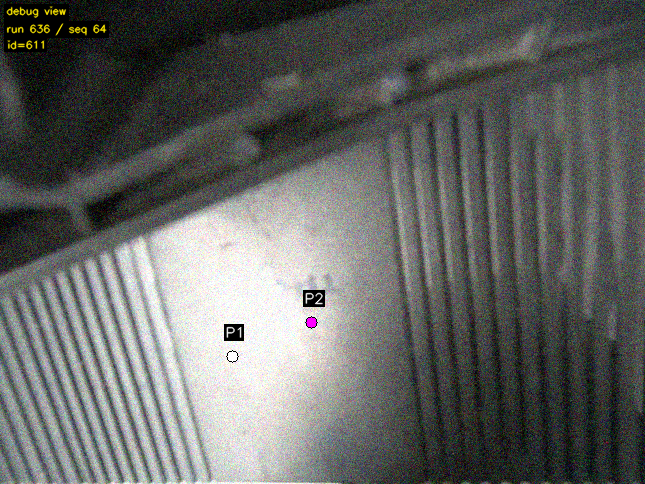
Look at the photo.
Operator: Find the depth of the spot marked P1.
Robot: 66 mm
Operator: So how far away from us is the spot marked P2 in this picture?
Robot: 61 mm
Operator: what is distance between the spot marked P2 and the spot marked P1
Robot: 14 mm
